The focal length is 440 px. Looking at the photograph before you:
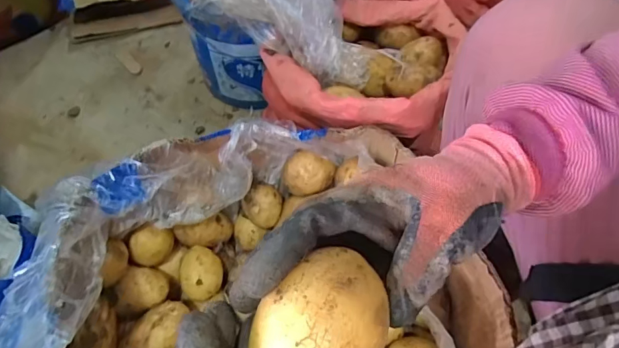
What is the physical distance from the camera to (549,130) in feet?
0.898

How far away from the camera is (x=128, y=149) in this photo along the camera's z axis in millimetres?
812

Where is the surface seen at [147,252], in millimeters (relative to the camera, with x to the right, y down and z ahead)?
(-211, 102, 575)

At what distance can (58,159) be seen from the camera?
81.2 cm

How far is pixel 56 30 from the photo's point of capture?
39.50 inches

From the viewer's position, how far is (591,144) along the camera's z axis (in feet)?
0.850

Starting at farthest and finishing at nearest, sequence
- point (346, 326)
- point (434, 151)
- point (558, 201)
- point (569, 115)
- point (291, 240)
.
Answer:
point (434, 151), point (558, 201), point (569, 115), point (291, 240), point (346, 326)

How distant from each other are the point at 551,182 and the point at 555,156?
0.022 m

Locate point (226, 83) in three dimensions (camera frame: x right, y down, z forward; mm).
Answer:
(-154, -169, 825)

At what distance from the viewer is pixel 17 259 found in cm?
58.5

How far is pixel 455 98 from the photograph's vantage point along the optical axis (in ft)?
1.466

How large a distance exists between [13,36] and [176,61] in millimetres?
367

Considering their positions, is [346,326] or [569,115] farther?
[569,115]

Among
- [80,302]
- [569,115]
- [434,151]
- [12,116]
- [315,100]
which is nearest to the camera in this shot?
[569,115]

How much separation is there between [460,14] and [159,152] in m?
0.543

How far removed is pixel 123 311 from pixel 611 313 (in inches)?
20.81

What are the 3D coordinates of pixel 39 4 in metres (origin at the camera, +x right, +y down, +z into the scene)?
(-0.589, -0.369, 0.961)

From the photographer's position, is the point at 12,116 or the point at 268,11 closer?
the point at 268,11

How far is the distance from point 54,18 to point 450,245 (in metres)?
1.090

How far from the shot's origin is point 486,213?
9.58 inches

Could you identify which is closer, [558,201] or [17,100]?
[558,201]

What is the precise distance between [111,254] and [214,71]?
405 mm

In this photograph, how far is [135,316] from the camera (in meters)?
0.597
